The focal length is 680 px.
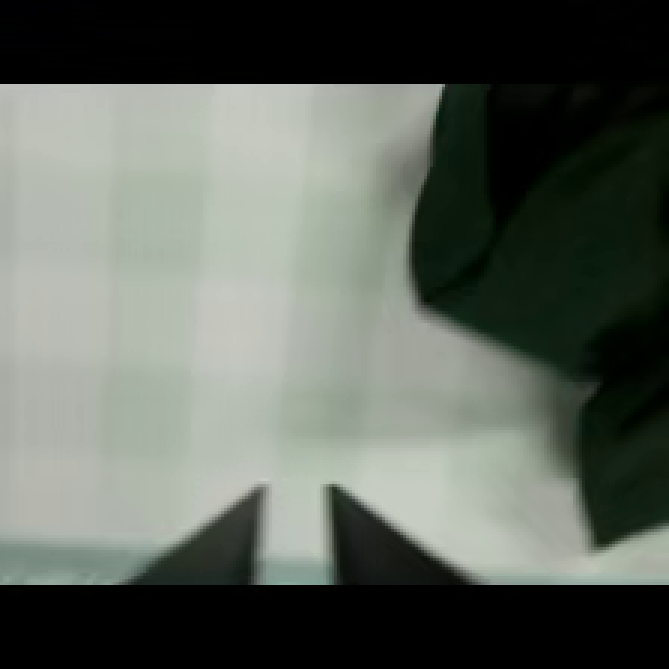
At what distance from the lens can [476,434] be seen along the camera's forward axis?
324mm

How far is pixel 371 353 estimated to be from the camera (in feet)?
1.03

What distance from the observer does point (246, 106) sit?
292mm

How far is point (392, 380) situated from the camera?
0.32 metres

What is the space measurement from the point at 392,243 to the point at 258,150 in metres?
0.07

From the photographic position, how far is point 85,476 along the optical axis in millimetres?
321

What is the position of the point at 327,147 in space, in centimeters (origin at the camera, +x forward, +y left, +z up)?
(29.5, -1.6, 9.7)

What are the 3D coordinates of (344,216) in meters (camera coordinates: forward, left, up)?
(0.302, -0.024, 0.068)

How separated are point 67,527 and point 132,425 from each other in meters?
0.06

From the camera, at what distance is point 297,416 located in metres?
0.32

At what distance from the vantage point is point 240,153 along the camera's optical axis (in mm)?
296

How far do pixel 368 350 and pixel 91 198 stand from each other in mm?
140

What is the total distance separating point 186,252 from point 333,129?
8.2 cm

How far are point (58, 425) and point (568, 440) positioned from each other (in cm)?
24.0

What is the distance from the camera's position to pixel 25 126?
0.948ft

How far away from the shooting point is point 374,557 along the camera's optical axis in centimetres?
14.3

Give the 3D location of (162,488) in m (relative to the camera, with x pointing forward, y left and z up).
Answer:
(0.324, 0.060, -0.055)

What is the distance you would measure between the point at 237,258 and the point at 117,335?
0.07 m
